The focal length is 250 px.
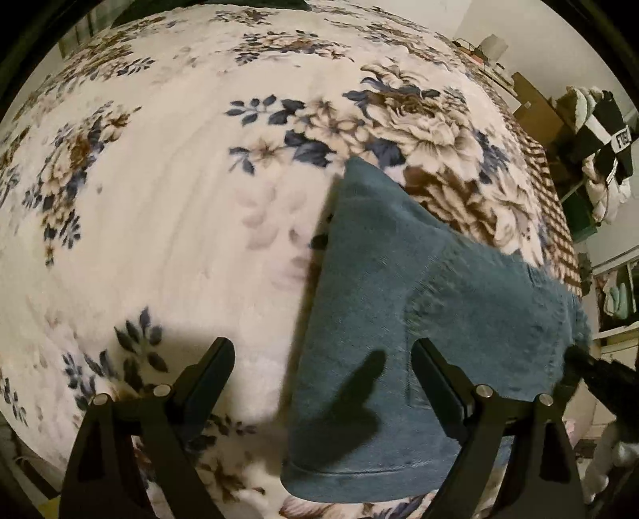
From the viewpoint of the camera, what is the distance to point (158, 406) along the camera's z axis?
5.8cm

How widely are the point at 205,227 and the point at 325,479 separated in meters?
0.202

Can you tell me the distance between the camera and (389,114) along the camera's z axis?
26.5 centimetres

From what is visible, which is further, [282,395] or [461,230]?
[461,230]

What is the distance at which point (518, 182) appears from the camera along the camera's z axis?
0.293 meters

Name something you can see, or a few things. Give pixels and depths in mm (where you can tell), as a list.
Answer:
- plush blanket (167, 223): 180 mm
- pants (400, 319)

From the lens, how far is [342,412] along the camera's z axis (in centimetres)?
11.9

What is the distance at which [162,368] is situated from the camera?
146 millimetres

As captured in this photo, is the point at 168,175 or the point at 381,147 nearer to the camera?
the point at 168,175

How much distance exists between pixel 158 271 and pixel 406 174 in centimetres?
25.6

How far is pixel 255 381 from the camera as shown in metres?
0.161

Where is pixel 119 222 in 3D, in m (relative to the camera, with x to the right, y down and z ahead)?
(-0.189, -0.045, 0.169)

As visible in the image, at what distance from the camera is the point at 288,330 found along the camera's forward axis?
0.178 meters

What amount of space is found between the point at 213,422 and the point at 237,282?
112mm

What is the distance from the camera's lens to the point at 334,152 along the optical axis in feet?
0.744

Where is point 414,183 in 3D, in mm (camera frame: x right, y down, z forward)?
(99, -92, 233)

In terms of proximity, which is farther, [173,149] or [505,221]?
[505,221]

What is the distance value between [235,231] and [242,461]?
0.186m
